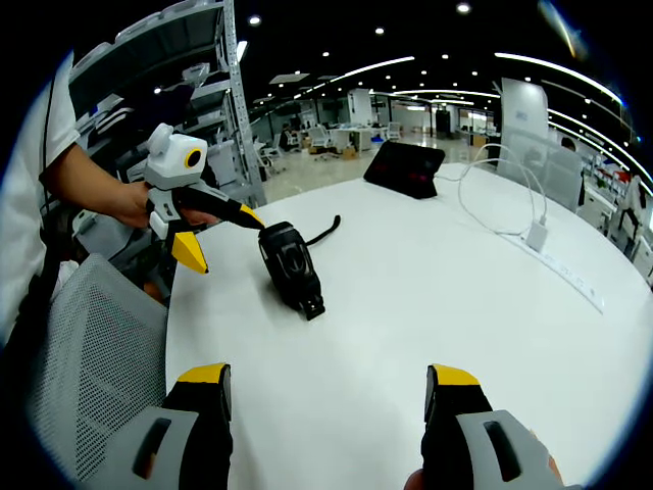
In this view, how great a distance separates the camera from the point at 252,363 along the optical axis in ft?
0.623

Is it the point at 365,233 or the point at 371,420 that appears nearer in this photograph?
the point at 371,420

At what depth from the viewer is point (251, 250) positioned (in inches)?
14.75

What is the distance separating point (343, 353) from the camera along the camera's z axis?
19.3cm

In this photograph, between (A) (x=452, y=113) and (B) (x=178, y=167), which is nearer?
(B) (x=178, y=167)

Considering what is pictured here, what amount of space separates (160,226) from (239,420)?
0.201m

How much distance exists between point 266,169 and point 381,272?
4212mm

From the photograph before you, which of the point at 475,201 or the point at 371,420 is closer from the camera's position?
the point at 371,420

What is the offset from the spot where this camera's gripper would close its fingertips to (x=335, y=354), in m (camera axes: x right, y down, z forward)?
(0.001, 0.030, 0.067)

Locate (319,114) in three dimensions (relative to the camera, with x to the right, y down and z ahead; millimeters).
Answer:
(-288, -3951, 4983)

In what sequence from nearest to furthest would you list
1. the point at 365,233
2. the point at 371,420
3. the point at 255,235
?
the point at 371,420
the point at 365,233
the point at 255,235

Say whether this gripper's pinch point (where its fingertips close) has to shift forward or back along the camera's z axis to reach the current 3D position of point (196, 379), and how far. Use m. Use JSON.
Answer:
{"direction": "back", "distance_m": 0.046}

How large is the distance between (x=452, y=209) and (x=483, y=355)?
33.3cm

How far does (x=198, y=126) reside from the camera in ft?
5.133

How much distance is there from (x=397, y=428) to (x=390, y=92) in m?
6.756

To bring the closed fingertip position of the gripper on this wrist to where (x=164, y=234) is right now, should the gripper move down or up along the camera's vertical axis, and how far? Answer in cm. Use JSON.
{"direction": "up", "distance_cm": 8.6}

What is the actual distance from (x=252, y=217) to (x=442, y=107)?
678.1 cm

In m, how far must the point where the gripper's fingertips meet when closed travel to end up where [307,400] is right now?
0.073

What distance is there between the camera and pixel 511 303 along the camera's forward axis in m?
0.197

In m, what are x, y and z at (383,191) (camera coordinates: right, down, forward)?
(0.133, -0.170, 0.515)

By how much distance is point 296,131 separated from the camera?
15.798ft

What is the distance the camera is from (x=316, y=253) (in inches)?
13.08

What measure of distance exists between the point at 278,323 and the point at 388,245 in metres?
0.198

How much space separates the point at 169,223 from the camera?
172 mm

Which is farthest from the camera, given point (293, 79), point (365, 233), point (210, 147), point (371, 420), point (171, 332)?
point (293, 79)

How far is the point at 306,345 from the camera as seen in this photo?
20.5cm

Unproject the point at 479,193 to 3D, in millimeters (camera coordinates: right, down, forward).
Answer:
(406, -178, 468)
